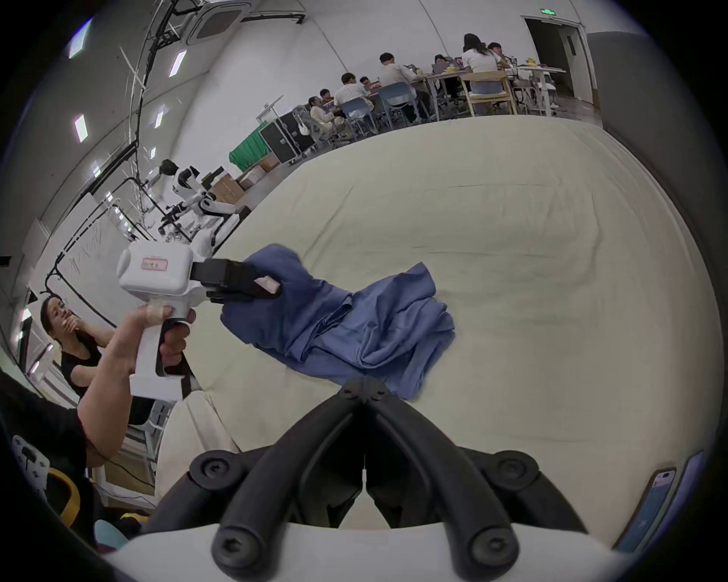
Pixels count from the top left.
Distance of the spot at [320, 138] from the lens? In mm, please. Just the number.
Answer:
3148
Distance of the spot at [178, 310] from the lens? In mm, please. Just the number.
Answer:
195
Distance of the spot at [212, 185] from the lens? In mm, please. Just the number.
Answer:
5326
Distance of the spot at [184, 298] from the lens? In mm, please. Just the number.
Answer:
192
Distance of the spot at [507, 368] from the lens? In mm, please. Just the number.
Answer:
207
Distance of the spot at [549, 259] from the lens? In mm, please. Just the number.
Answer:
249
